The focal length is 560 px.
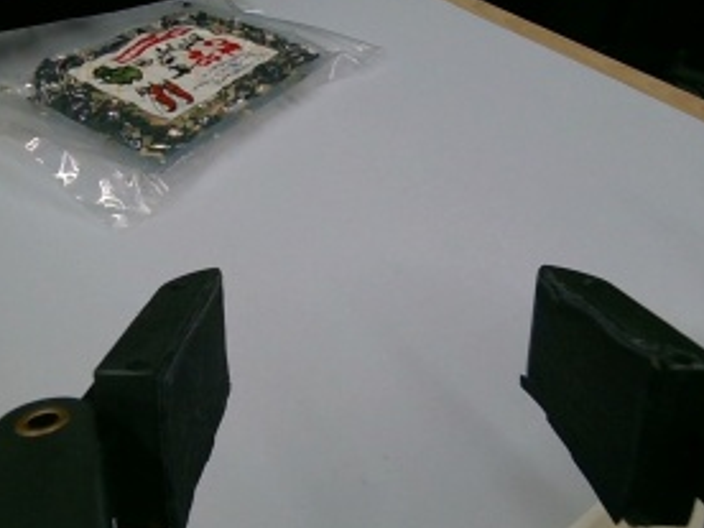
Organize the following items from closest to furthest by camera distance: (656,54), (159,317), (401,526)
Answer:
(159,317) < (401,526) < (656,54)

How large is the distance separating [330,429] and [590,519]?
103mm

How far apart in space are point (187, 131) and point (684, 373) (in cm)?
33.0

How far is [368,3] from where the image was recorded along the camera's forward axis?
1.764ft

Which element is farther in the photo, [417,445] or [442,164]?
[442,164]

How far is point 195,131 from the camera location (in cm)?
35.0

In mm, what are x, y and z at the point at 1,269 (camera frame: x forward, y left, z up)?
(274, 179, -3)

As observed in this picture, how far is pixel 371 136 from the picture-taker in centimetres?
37.4

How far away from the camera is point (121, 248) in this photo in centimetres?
28.8

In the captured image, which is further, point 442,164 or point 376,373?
point 442,164

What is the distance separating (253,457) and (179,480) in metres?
0.149

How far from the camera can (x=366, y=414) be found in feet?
0.749

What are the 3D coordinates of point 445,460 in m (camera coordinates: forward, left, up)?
(0.216, -0.036, -0.077)

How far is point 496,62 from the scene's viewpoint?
1.506ft

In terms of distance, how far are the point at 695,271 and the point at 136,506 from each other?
1.019 feet

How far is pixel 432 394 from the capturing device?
237mm

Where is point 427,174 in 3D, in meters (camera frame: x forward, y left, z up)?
(0.346, -0.046, 0.055)

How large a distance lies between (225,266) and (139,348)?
0.214 meters

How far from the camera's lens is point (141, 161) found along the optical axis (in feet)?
1.079

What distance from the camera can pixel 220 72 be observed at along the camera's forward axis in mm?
398

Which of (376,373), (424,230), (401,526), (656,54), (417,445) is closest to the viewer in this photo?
(401,526)

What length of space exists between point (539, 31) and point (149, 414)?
585mm

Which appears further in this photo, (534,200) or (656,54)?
(656,54)
